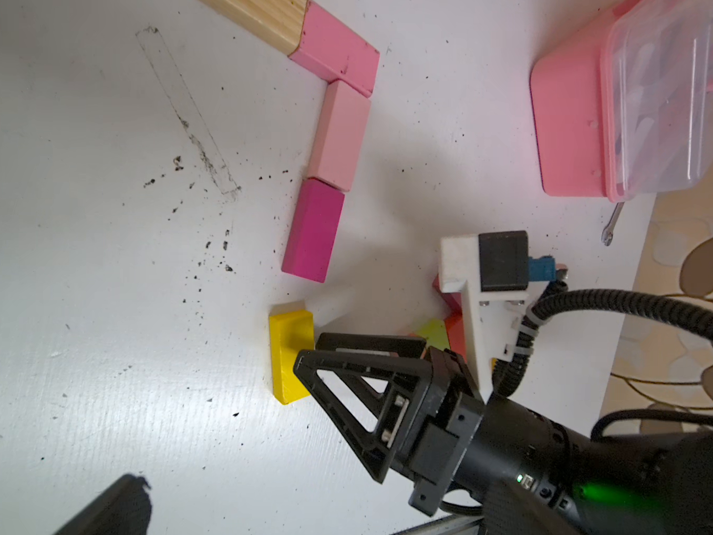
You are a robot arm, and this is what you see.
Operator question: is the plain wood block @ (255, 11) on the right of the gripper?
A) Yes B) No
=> B)
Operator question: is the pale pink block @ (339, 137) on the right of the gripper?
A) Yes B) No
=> A)
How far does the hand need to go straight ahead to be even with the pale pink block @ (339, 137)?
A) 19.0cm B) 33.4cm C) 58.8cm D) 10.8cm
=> A)
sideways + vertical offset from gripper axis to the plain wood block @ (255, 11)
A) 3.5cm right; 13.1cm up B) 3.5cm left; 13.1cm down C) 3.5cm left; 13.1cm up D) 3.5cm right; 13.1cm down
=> C)
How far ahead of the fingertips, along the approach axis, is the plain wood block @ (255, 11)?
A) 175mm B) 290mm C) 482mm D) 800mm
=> A)
